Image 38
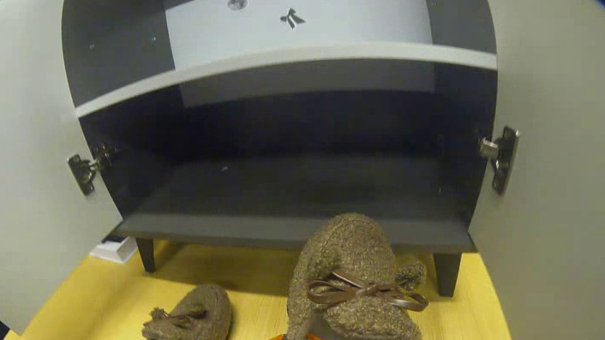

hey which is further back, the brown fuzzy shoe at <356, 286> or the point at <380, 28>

My answer is the point at <380, 28>.

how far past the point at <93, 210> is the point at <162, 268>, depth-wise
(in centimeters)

Roughly 11.1 cm.

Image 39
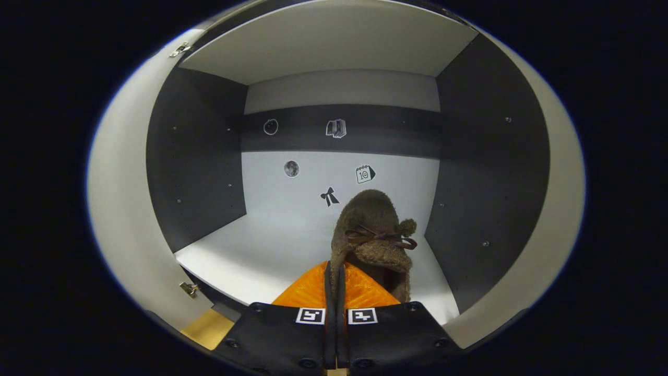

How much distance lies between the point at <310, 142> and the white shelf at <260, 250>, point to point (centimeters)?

Looks like 27.7 cm.

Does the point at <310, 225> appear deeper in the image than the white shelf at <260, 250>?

yep

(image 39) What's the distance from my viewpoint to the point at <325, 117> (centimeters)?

32.9 cm, roughly.

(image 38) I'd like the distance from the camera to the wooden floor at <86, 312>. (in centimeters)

Its depth is about 28.7 cm.

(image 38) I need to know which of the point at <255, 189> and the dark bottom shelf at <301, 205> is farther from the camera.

It would be the point at <255, 189>.

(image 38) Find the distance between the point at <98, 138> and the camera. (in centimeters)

Somewhere near 29.6 cm.

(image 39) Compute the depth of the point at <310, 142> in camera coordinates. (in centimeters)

It's about 35.0 cm away.

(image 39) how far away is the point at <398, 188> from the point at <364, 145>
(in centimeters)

About 12.7 cm apart.

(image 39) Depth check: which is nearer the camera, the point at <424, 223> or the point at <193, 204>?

Going with the point at <193, 204>.

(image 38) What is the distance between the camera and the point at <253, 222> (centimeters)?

About 29.5 cm.

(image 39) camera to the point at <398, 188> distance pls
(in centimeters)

It's about 33.8 cm away.

